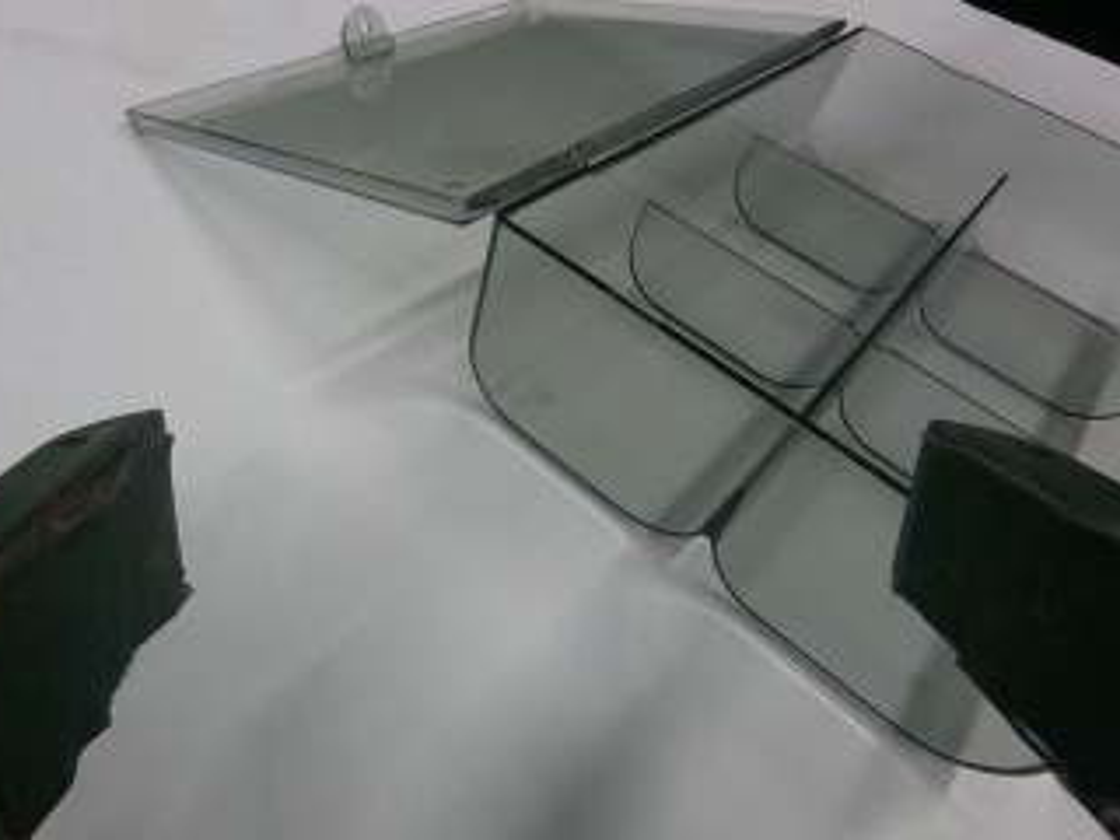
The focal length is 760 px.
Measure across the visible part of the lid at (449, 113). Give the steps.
Physical size ~ 14.9 cm
Endpoints: (138, 127), (708, 102)
Size in the image = sqrt((708 - 138)**2 + (127 - 102)**2) = 571 px
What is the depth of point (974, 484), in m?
0.08
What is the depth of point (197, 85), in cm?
22.8
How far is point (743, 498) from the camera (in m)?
0.13
